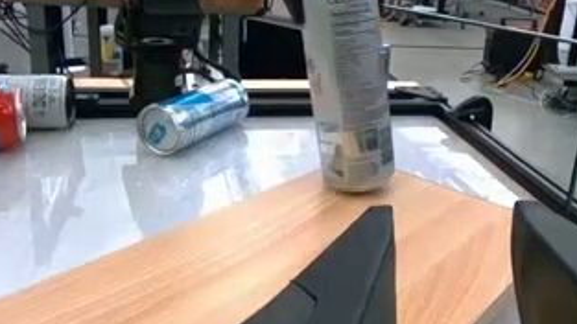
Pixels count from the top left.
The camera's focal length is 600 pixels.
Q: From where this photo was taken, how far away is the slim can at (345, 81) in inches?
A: Estimated at 16.9in.
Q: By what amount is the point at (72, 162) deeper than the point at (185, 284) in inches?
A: Approximately 10.7in.
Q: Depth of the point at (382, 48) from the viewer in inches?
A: About 17.1in.
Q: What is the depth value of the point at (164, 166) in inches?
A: 23.9in or so.
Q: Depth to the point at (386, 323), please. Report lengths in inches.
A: Estimated at 3.1in.
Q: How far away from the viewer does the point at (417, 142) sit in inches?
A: Around 27.4in.
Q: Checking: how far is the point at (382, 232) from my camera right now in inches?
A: Looks like 3.6in.
